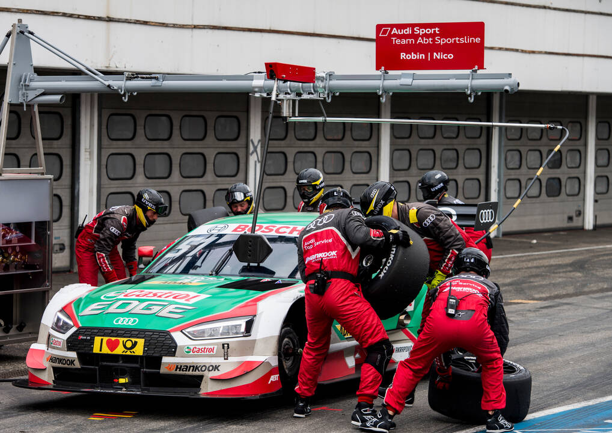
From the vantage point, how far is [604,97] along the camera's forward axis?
159 feet

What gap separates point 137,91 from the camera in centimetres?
2000

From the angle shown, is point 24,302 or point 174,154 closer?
point 24,302

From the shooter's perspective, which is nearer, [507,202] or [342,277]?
[342,277]

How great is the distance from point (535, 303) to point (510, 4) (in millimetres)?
15297

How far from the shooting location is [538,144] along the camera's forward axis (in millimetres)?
44656

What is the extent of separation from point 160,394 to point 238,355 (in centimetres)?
63

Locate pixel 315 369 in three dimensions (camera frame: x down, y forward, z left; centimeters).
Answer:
(112, 1350, -7)

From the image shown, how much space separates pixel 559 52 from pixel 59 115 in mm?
15813

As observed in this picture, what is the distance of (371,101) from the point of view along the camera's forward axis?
37.7 m

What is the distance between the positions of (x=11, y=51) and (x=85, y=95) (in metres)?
10.0

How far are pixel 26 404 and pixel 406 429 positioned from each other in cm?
322

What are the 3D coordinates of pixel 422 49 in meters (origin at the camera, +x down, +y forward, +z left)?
(-1.69, 18.61, -1.17)

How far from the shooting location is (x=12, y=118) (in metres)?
28.1

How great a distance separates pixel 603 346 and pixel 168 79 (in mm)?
5449

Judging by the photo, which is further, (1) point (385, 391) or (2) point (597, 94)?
(2) point (597, 94)

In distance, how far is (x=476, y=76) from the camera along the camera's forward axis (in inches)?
700

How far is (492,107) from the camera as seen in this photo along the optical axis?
4191 cm

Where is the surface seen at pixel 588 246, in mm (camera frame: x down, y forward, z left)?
(656, 39786, -6095)

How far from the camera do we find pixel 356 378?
15.3 m

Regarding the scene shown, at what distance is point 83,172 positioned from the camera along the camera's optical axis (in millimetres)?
29603

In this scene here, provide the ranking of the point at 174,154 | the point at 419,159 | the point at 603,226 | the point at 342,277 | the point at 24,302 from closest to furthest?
the point at 342,277, the point at 24,302, the point at 174,154, the point at 419,159, the point at 603,226

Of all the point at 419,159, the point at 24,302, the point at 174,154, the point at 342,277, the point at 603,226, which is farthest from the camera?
the point at 603,226
